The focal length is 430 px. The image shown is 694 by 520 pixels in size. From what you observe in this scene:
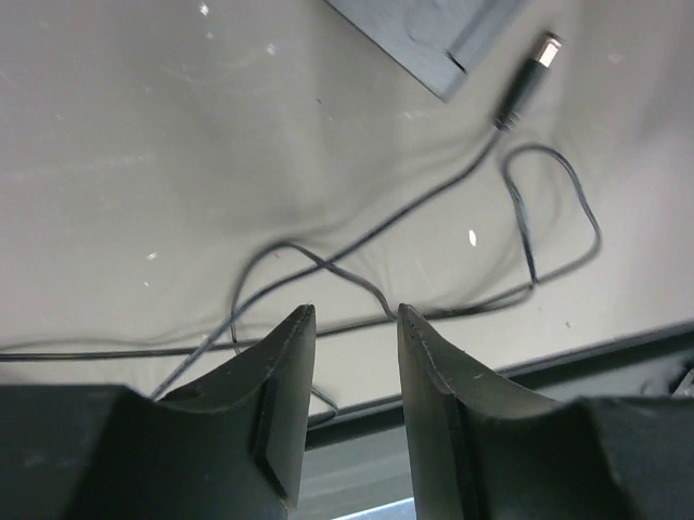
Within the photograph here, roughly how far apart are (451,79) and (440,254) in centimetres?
9.5

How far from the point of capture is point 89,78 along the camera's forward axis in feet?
0.414

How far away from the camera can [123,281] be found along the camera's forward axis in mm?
174

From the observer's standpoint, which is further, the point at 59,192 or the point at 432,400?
the point at 59,192

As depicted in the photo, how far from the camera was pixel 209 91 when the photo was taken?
136 mm

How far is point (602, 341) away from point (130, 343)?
29.5cm

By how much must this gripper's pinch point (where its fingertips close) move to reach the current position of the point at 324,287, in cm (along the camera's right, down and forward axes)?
(-1.4, -0.6, 5.2)

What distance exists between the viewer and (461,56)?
12.2 centimetres

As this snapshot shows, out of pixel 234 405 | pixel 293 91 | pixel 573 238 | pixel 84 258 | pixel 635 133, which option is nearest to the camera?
pixel 234 405

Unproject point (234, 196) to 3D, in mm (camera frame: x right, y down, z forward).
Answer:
(-45, -24, 161)

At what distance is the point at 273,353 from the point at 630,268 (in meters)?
0.235

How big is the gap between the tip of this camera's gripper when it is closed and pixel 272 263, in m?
0.054

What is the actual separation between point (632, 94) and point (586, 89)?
0.078 feet

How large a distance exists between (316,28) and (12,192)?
0.115 m

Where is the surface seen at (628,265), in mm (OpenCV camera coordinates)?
(161, 3, 245)

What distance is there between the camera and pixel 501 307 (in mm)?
241

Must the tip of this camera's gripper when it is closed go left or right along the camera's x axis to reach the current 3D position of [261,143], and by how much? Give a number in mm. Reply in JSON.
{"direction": "left", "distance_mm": 33}

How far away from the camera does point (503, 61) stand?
0.152 metres

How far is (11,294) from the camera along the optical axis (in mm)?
166

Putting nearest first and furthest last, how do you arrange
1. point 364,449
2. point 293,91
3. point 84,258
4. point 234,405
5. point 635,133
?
point 234,405 → point 293,91 → point 84,258 → point 635,133 → point 364,449

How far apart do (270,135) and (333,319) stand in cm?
10.1

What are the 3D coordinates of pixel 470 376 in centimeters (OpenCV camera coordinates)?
(2.3, 2.3, 8.4)

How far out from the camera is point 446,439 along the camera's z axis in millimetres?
64

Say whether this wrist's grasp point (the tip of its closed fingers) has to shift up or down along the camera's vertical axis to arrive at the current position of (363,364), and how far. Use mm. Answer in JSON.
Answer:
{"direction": "down", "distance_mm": 41}

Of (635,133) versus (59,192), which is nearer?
(59,192)

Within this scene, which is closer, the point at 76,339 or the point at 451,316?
the point at 76,339

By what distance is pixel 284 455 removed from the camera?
0.284ft
